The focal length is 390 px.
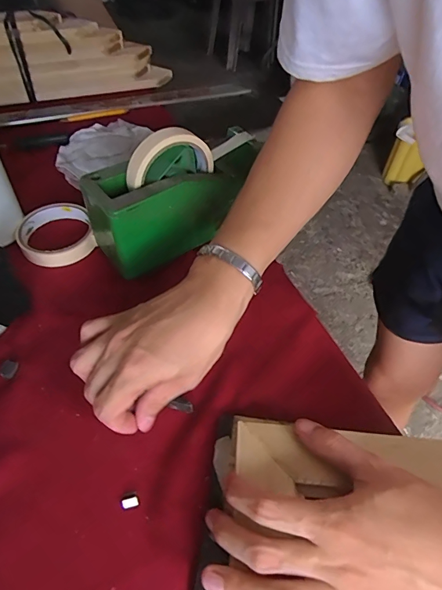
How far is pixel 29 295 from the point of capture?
0.397 meters

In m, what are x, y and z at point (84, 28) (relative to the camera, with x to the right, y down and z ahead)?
(-0.219, -0.427, 0.631)

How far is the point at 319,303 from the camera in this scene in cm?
134.8

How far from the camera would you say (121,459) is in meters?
0.309

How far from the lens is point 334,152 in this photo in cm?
33.4

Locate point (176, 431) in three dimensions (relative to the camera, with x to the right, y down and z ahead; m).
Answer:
(-0.036, 0.112, 0.322)

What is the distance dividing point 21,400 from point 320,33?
1.209 feet

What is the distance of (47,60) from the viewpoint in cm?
63.1

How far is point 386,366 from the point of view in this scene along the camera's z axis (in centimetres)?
61.2

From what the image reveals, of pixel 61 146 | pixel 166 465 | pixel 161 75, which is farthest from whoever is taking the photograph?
pixel 161 75

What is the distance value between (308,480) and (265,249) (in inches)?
6.81

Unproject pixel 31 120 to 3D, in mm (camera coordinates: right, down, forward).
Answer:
(-301, -276, 622)

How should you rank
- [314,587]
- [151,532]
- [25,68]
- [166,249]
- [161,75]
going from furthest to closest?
1. [161,75]
2. [25,68]
3. [166,249]
4. [151,532]
5. [314,587]

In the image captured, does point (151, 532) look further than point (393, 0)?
Yes

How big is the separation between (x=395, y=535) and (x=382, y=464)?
0.043 meters

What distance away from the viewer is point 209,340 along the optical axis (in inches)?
11.31

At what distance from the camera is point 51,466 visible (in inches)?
11.96

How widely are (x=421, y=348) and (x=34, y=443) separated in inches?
20.72

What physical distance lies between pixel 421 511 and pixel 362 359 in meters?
1.044

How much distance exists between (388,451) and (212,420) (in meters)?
0.138

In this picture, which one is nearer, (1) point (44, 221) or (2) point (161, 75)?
(1) point (44, 221)

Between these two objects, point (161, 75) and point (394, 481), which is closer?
point (394, 481)

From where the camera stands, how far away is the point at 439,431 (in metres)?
1.093
